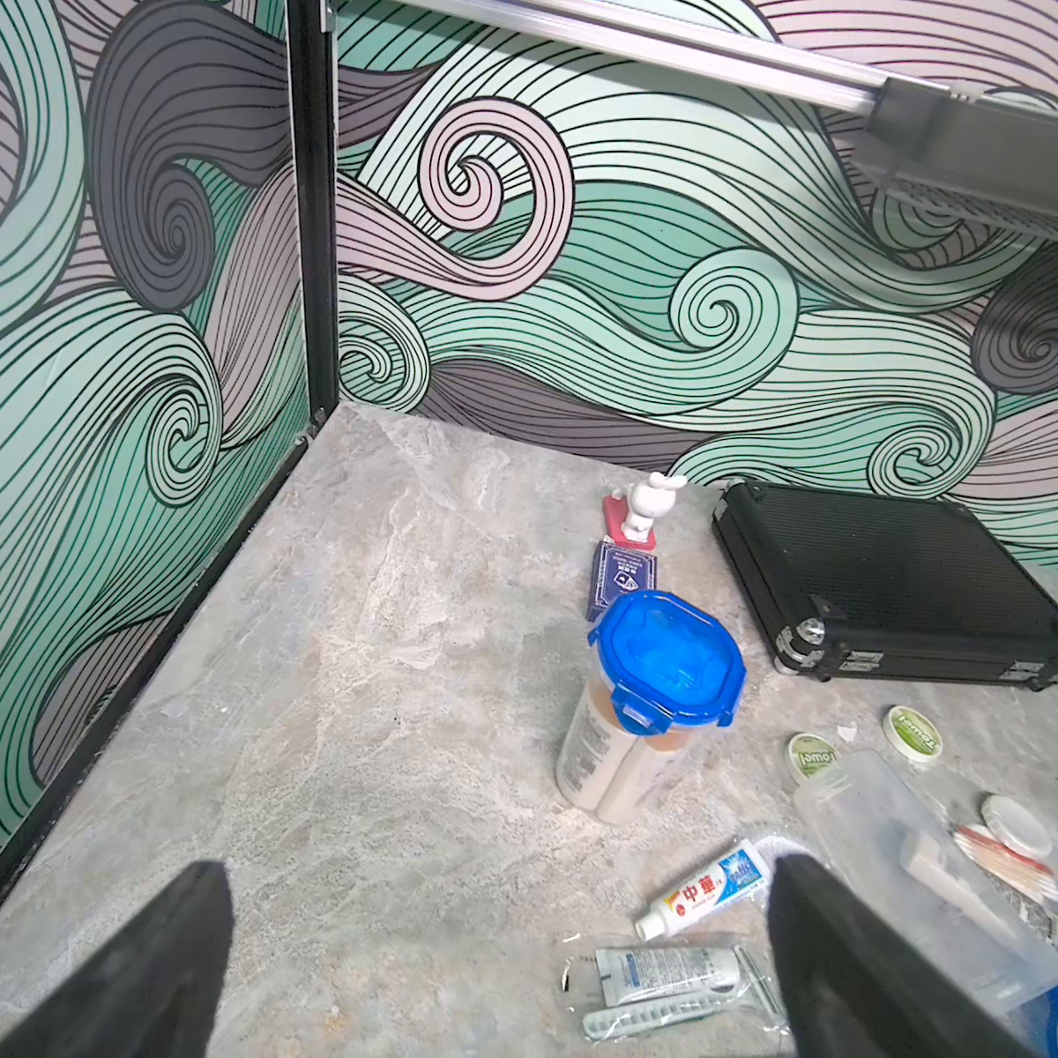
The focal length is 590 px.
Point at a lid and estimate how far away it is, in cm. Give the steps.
Location: (671, 659)
Opposite edges: (642, 590), (694, 726)
Size in the image = √((694 - 642)² + (726 - 590)²) = 146 px
Physical size ≈ 8.2 cm
Distance = focal length × physical size / size in the image = 590 × 8.2 / 146 = 33.1 cm
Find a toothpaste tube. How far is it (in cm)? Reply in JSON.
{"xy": [735, 875], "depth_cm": 39.3}
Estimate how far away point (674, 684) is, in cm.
32.9
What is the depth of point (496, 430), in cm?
74.9
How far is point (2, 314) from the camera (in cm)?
30.9
